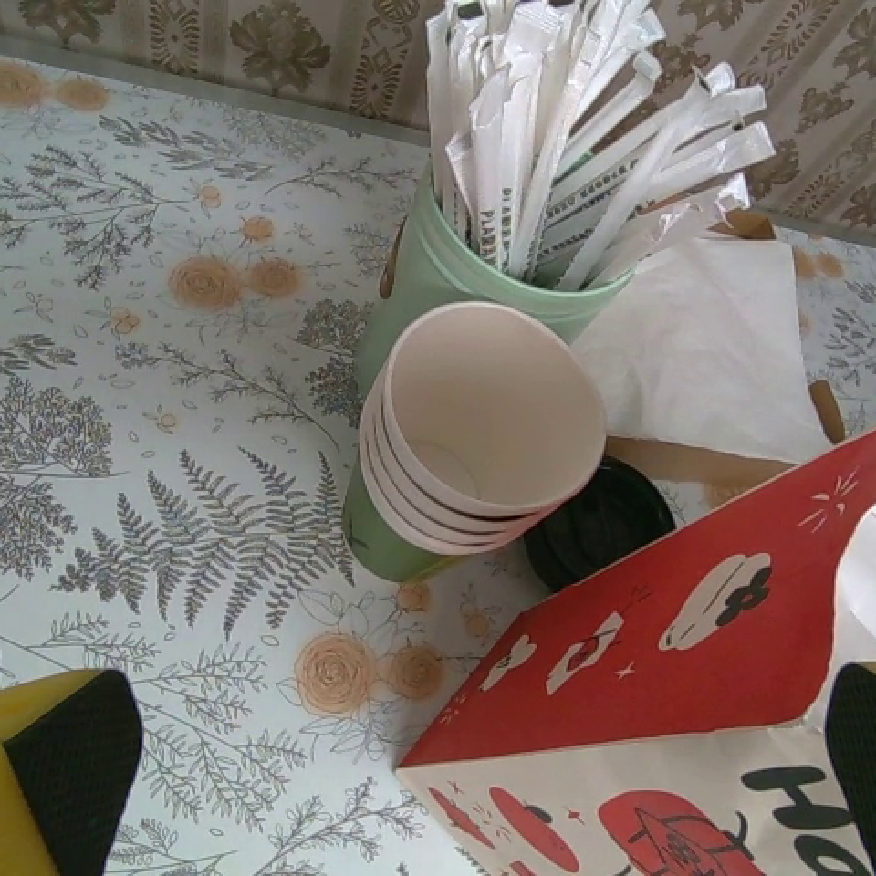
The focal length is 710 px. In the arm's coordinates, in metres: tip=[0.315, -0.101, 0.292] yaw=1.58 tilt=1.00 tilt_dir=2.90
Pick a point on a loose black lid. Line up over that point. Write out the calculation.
Loose black lid: pixel (597, 521)
Where the gripper would land: (268, 794)
Gap right in the picture ≈ 0.170 m
Gap up in the picture ≈ 0.144 m
Picture right, in the arm's axes = (cos(yaw), sin(yaw)) = (cos(1.58), sin(1.58)) = (-0.009, 1.000)
Picture up, in the arm's axes = (-sin(yaw), cos(yaw)) = (-1.000, -0.009)
Move = gap right * picture right + gap up * picture up = 0.170 * (-0.009, 1.000) + 0.144 * (-1.000, -0.009) = (-0.146, 0.169) m
Goal = tip + move = (0.315, -0.101) + (-0.146, 0.169) = (0.169, 0.068) m
Distance to move = sqrt((-0.146)^2 + 0.169^2) = 0.223 m
Lined up before the move (within 0.02 m)? 0.223 >= 0.02, so no
